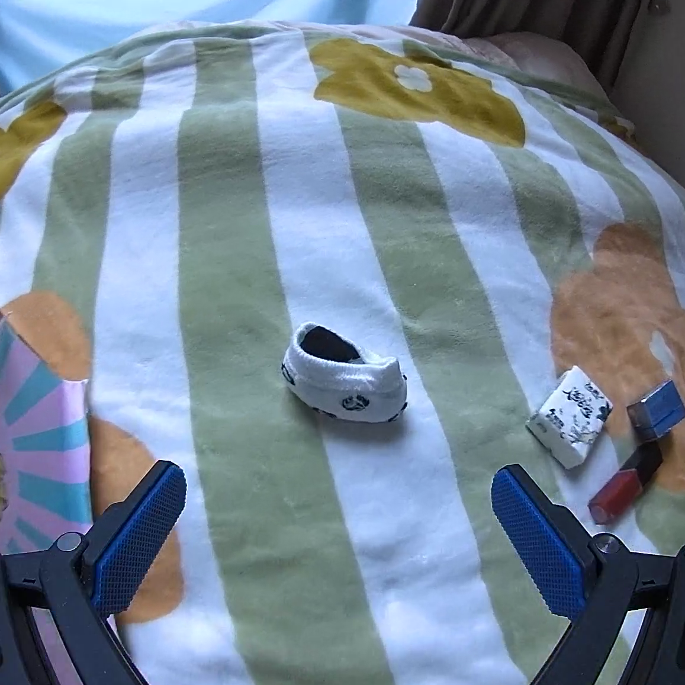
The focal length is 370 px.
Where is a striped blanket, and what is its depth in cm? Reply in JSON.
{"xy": [186, 196], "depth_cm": 24.8}
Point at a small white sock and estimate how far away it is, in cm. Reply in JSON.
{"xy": [334, 375], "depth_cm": 17.8}
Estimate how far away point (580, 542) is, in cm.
6.4
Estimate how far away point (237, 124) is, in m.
0.25
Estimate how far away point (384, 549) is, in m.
0.17
